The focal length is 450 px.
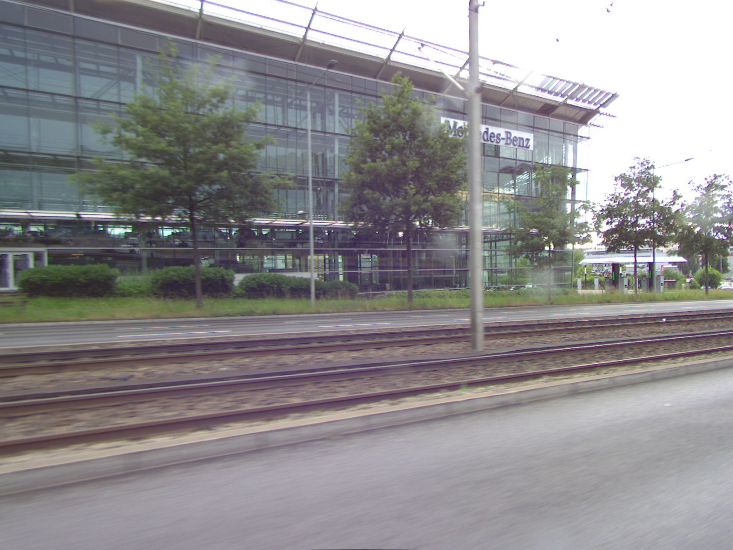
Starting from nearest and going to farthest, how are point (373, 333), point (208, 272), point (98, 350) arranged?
point (98, 350) → point (373, 333) → point (208, 272)

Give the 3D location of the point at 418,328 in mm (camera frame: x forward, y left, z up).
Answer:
(12439, -1429, -1424)

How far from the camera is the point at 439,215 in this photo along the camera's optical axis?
25.0 m

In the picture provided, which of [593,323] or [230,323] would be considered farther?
[230,323]

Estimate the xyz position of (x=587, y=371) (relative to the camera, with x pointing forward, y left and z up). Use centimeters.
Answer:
(659, -322, -136)

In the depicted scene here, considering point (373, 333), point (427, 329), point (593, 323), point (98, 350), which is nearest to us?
point (98, 350)

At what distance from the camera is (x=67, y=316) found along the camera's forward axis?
17.3 m

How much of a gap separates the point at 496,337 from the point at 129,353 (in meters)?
8.18

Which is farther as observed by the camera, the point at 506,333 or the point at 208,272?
the point at 208,272

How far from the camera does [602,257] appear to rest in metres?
56.6

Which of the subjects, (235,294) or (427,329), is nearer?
(427,329)

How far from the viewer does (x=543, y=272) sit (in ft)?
106

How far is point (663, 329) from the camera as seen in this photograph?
13930mm

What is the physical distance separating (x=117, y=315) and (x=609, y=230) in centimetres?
3729

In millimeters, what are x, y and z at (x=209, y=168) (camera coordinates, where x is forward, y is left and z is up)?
(18230, 6364, 4127)

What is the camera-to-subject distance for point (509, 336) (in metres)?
11.4

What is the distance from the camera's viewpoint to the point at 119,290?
24674 mm

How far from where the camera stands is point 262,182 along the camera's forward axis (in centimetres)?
1919

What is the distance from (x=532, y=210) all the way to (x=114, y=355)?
1164 inches

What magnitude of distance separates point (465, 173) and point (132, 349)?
307 inches

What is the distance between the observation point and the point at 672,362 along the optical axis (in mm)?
7427

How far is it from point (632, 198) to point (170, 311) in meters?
35.8

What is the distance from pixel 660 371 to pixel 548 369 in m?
1.66
